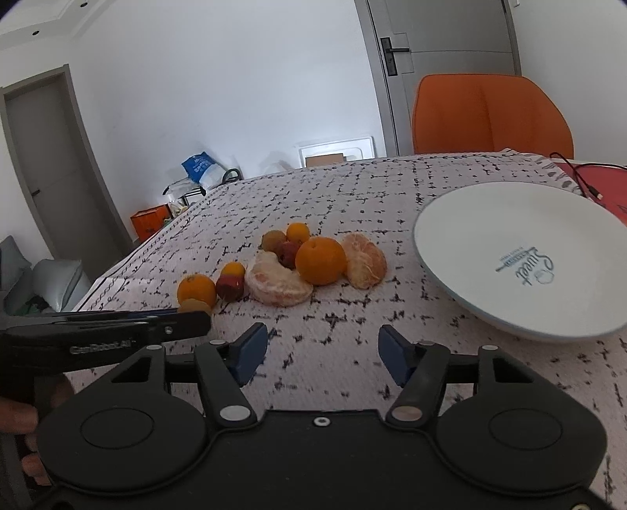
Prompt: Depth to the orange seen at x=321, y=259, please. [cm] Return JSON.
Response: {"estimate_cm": 23.5}

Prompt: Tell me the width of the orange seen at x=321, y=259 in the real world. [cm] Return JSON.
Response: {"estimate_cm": 4.3}

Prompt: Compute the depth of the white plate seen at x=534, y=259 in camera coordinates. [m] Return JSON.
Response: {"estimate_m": 0.200}

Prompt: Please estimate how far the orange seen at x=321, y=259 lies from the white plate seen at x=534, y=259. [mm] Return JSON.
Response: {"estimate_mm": 183}

